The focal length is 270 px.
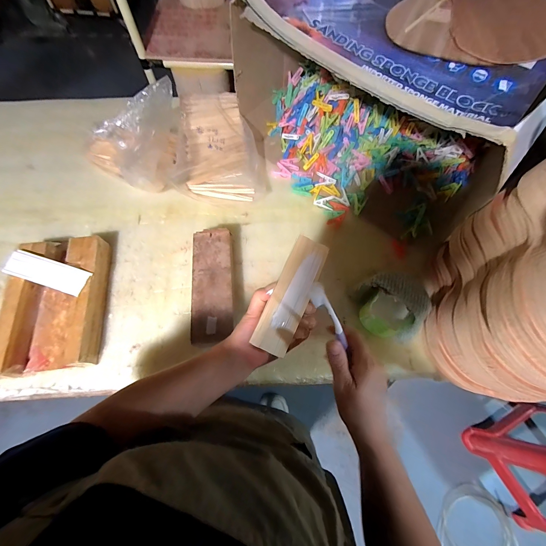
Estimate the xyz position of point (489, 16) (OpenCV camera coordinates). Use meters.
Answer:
(0.374, -0.442, 0.458)

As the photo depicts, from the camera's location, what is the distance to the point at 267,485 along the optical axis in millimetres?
231

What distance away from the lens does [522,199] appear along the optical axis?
0.386 meters

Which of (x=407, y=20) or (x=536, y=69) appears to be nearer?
(x=536, y=69)

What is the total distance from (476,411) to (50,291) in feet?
5.634

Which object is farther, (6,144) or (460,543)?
(460,543)

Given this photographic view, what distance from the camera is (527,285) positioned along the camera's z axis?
33.2cm

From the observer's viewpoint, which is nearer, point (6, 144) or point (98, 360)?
point (98, 360)

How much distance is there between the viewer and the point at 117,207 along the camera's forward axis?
705 mm

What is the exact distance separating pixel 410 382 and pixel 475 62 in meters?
1.287

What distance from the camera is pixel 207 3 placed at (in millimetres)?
987

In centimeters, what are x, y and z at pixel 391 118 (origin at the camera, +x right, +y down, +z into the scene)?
(32.2, -41.9, 72.0)

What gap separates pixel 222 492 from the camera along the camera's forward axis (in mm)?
216

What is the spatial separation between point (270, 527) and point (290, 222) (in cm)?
59.0

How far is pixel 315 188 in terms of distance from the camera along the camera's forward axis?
709 mm

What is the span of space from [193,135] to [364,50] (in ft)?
1.576

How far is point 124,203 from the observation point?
0.707 meters

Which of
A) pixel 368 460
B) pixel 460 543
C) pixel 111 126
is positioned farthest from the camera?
pixel 460 543

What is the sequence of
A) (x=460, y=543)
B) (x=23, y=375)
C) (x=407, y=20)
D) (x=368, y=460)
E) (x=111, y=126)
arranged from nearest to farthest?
(x=368, y=460), (x=407, y=20), (x=23, y=375), (x=111, y=126), (x=460, y=543)

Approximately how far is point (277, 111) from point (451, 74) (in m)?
0.455

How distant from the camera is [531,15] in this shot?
45.3cm

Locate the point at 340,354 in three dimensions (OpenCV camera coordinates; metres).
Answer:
(0.079, 0.096, 0.312)

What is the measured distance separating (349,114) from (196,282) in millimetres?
612
